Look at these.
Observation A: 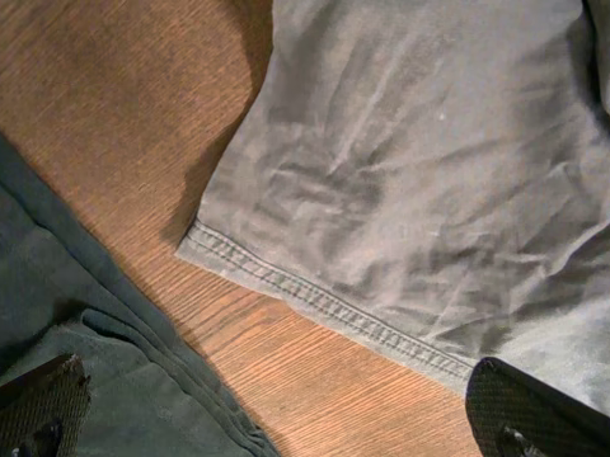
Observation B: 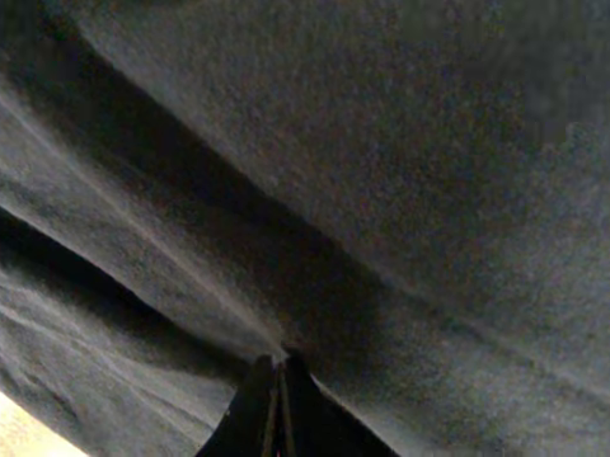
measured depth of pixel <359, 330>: 8.9 cm
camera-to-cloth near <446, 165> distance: 7.1 cm
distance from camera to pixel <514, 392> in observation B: 8.3 cm
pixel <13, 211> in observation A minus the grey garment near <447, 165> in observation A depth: 2.8 cm
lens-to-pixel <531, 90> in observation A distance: 14.4 cm
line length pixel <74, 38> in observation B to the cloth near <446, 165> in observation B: 7.9 cm
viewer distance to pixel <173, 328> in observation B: 11.3 cm
